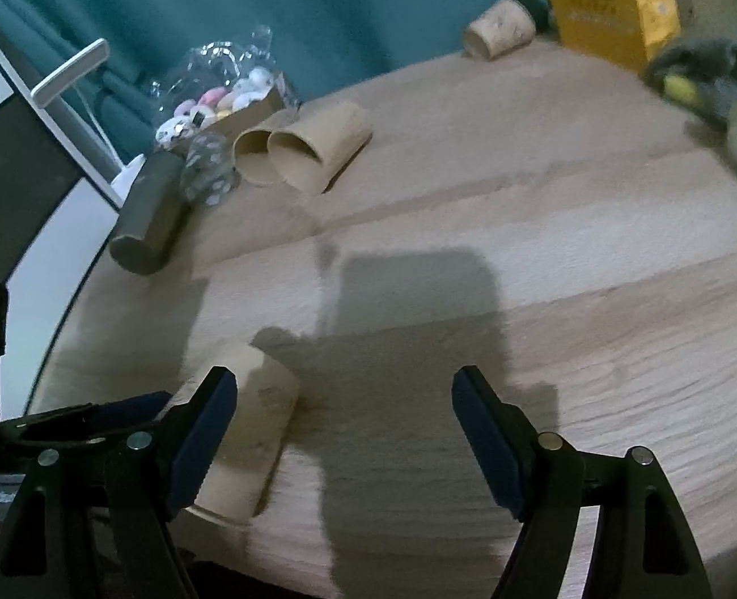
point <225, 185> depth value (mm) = 395
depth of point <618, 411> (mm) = 122
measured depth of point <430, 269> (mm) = 212
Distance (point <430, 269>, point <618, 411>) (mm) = 137
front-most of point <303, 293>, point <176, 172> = point <303, 293>
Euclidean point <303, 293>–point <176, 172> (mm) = 285
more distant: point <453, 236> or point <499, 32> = point <499, 32>
